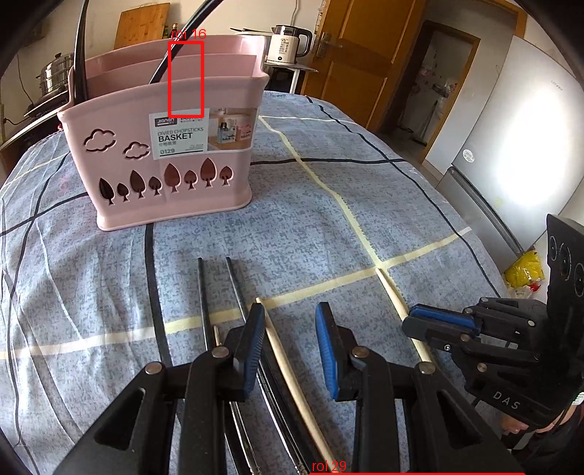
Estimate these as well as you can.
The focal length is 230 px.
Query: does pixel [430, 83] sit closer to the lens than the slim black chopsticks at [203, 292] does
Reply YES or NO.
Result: NO
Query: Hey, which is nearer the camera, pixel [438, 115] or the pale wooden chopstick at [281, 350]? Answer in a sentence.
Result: The pale wooden chopstick at [281, 350] is the nearer one.
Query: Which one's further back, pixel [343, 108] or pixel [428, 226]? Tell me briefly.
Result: pixel [343, 108]
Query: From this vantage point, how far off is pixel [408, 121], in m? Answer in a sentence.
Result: Pixel [408, 121] sits about 2.70m away.
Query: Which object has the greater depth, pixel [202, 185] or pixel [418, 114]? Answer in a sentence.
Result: It would be pixel [418, 114].
